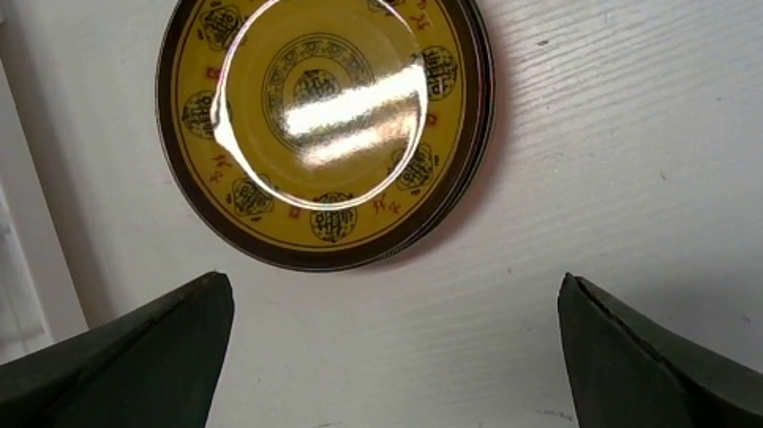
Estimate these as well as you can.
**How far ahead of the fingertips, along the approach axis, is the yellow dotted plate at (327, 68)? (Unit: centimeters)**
14.5 cm

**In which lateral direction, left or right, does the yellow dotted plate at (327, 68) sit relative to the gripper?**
left

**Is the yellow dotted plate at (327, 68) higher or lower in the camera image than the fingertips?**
higher

